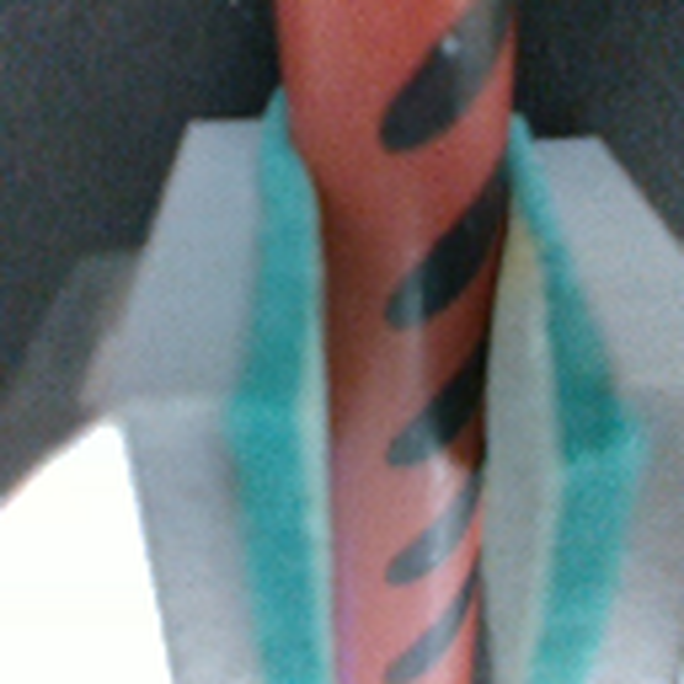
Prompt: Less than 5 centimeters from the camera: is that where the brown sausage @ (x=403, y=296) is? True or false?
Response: False.

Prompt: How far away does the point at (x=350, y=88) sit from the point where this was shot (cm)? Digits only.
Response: 5.5

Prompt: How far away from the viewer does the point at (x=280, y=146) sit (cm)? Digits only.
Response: 6.3

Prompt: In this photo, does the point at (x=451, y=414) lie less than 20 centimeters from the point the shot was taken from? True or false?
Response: True.

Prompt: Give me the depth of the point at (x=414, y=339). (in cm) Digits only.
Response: 6.3

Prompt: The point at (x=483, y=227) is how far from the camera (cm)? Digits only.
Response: 6.1

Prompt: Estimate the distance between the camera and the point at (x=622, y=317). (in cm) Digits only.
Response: 5.1

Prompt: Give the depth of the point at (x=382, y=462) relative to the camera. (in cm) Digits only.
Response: 6.9

